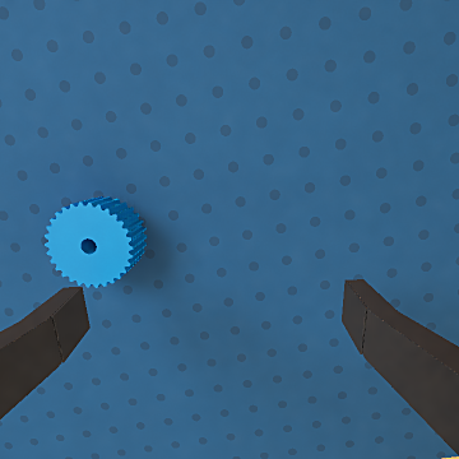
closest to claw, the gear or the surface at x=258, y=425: the gear
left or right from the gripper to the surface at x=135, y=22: left
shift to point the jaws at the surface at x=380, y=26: 69 mm right and 106 mm up
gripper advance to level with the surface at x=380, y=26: 42 mm
